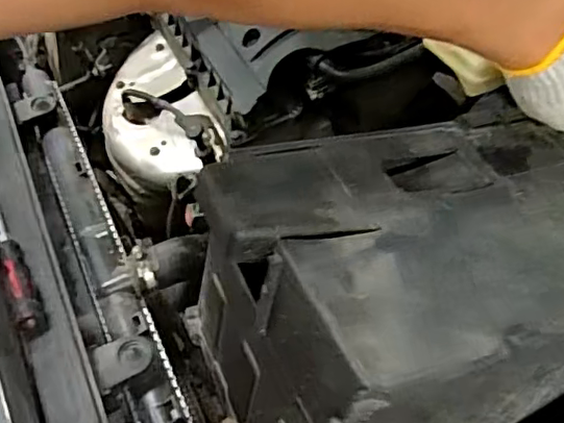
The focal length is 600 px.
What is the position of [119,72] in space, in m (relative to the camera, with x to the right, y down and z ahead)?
(-0.234, -0.201, 0.844)

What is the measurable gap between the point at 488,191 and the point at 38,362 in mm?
373

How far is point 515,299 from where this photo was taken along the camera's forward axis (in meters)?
0.339

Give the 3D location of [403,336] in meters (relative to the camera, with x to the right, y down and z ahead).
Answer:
(0.060, 0.061, 0.303)

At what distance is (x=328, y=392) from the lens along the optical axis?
0.306 meters

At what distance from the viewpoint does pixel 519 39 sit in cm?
33.7

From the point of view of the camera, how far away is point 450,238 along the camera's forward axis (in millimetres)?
370

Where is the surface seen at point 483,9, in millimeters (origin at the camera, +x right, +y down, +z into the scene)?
(105, -106, 317)

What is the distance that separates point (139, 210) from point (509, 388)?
0.612m

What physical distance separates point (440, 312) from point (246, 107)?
34.4 centimetres

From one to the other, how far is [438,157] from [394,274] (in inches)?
5.48

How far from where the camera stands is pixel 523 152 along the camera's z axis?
458 millimetres

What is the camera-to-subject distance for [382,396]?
0.895 ft

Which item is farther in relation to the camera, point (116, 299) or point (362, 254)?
point (116, 299)

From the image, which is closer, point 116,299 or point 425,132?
point 425,132

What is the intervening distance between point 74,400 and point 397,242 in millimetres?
289

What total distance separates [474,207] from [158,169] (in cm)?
45.4

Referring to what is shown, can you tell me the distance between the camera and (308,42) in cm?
61.0

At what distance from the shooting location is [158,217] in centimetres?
83.9

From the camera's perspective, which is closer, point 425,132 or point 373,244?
point 373,244

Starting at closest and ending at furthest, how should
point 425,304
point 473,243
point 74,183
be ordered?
point 425,304, point 473,243, point 74,183

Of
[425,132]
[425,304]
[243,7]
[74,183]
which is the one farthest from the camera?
[74,183]

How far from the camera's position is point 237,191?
1.130 feet
